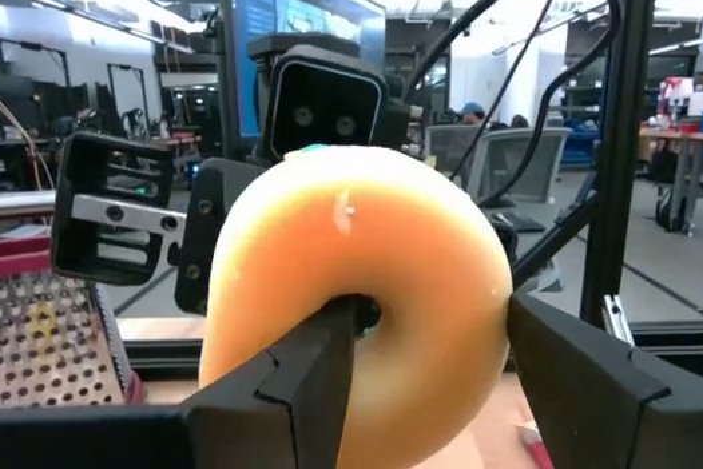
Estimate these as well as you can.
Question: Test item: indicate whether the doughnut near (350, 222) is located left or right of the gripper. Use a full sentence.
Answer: To bring the tool in line with the doughnut near (350, 222), nudge it left.

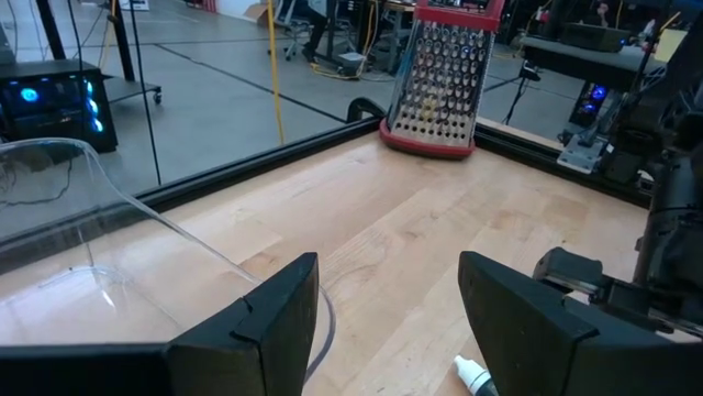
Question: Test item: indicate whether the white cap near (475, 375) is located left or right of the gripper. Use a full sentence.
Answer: To bring the tool in line with the white cap near (475, 375), nudge it right.

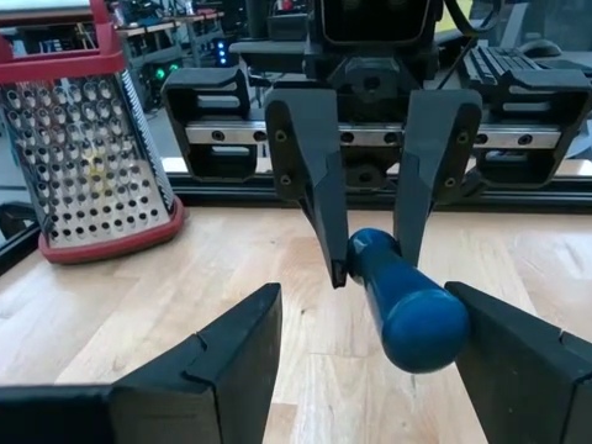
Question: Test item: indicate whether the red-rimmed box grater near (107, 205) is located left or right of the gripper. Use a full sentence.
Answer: To bring the tool in line with the red-rimmed box grater near (107, 205), nudge it left.

